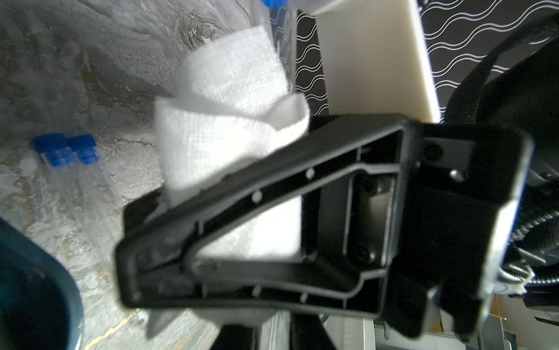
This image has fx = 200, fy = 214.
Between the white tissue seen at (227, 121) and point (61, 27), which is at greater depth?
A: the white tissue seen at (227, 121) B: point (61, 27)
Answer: B: point (61, 27)
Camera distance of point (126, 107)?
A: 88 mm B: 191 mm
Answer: B: 191 mm
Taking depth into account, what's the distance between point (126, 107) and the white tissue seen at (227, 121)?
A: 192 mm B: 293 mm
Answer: A: 192 mm
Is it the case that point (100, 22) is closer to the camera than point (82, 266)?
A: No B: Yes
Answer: A: No
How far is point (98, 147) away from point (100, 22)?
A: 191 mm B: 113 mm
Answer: B: 113 mm
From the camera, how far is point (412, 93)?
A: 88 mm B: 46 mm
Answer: A: 88 mm
